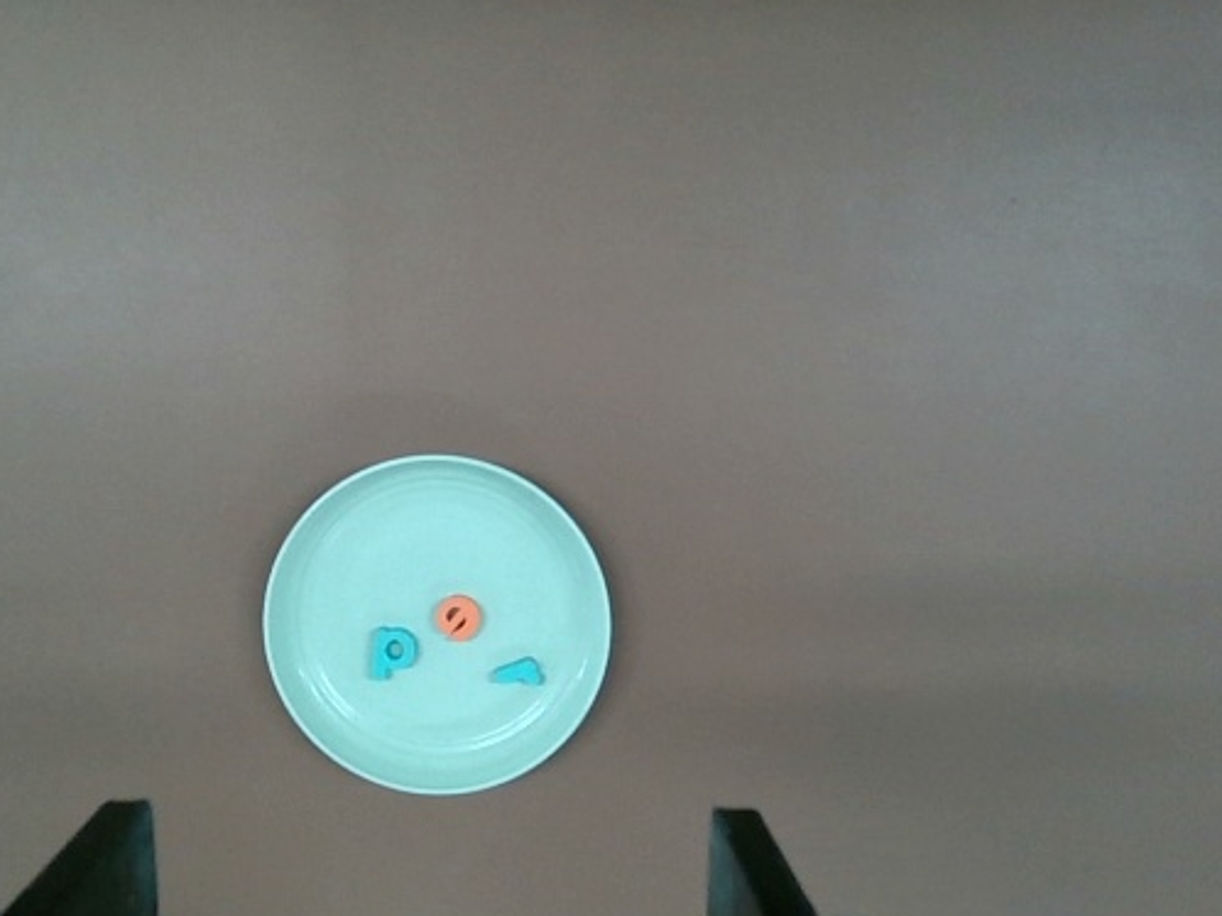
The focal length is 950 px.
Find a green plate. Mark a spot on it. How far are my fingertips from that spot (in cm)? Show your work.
Where the fingertips would meet: pixel (440, 829), depth ≈ 16.4 cm
Green plate: pixel (417, 530), depth ≈ 55.2 cm
Forward = object depth − fingertip depth = 55.2 − 16.4 = 38.8 cm
Right of the fingertips ≈ -3.9 cm
Down from the fingertips ≈ -3.3 cm
Straight-line distance = √(forward² + right² + down²) = √(38.8² + (-3.9)² + (-3.3)²) = 39.1 cm
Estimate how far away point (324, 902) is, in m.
0.588
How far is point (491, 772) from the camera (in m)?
0.557
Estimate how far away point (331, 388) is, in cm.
55.4
